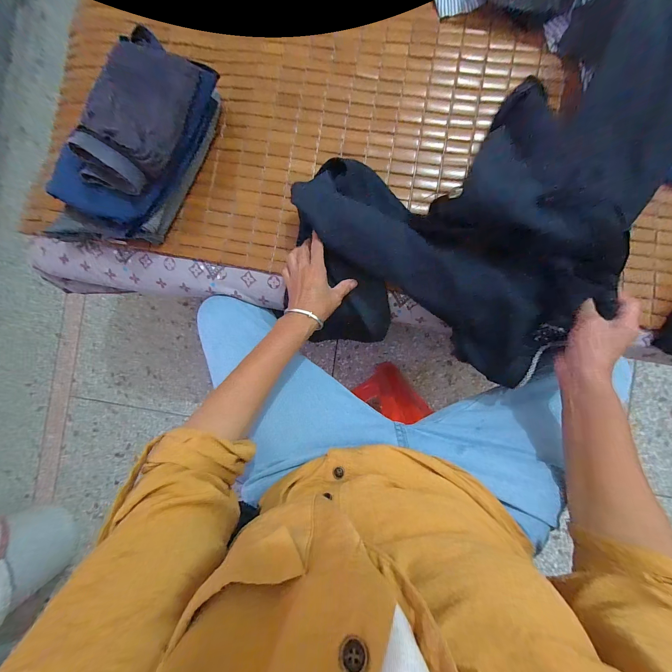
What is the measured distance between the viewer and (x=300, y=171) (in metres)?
0.485

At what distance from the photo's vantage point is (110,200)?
42.0cm

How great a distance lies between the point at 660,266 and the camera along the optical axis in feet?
1.416

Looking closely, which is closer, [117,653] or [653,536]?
[117,653]

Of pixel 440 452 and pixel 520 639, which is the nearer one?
pixel 520 639

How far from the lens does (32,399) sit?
105.5 centimetres

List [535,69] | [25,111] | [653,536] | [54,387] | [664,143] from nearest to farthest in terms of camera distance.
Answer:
[653,536]
[664,143]
[535,69]
[54,387]
[25,111]

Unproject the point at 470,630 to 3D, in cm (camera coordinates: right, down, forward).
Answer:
(7.8, 17.0, 16.7)

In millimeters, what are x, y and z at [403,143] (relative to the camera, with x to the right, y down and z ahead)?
(113, -321, 483)

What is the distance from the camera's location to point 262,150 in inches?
19.04

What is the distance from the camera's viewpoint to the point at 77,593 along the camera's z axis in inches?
6.70

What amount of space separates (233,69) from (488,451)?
2.343 feet

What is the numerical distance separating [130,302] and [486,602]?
3.870 ft

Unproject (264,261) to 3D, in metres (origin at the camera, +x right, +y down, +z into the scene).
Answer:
(-0.117, -0.123, 0.475)

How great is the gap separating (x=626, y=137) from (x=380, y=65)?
383 millimetres

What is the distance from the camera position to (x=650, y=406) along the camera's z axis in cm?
85.8

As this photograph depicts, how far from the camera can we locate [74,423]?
1008mm

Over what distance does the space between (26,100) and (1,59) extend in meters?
0.118

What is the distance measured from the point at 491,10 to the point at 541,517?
740mm

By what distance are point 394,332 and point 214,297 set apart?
1.865 feet

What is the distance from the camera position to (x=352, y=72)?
0.483 metres

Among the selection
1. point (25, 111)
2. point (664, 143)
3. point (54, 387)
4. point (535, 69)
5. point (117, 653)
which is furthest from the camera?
point (25, 111)

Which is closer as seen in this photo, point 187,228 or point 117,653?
point 117,653
